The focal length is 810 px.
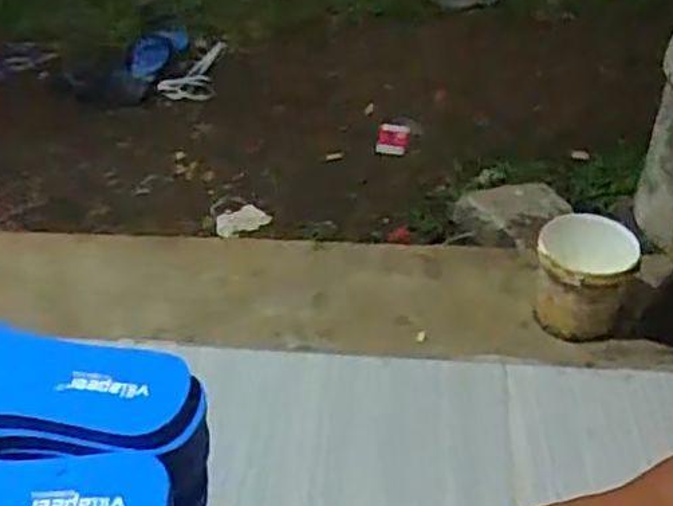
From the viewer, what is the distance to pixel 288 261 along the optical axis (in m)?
1.17

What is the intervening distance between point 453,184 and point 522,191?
168 mm

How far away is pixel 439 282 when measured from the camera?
1.12 metres

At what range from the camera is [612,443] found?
78.6 centimetres

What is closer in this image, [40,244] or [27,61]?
[40,244]

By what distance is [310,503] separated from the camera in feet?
2.49

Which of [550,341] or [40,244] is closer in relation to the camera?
[550,341]

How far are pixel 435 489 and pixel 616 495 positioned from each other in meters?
0.46

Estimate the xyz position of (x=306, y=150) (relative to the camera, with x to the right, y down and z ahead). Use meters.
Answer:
(-0.060, -0.205, 1.640)

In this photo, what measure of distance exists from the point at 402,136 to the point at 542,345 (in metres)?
0.78

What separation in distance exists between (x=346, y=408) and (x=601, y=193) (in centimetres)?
89.8

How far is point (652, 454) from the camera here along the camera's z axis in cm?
77.7

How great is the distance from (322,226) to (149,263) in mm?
435

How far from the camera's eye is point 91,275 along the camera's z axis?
3.816ft

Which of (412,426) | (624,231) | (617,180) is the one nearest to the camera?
(412,426)

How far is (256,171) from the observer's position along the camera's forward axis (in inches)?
62.96

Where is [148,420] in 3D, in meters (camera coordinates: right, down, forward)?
(-0.124, 0.111, 0.553)

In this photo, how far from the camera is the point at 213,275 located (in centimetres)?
115.7

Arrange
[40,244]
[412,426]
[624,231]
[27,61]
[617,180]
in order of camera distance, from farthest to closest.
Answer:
[27,61] > [617,180] > [40,244] > [624,231] > [412,426]

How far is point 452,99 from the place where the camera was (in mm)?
1774

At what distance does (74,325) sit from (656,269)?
78.3 cm

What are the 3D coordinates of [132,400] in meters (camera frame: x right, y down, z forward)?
(-0.138, 0.100, 0.564)

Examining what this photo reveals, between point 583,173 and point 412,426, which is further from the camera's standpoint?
point 583,173
